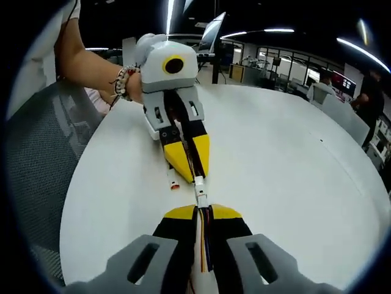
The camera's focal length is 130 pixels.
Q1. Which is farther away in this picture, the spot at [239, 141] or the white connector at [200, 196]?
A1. the spot at [239, 141]

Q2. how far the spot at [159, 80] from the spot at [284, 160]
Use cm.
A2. ~23.0 centimetres

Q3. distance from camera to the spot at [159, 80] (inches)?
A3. ~5.5 inches

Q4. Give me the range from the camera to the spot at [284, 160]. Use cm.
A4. ~19.1 centimetres

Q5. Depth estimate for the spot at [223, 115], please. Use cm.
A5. ~30.3 centimetres

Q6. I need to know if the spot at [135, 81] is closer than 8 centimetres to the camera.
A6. no

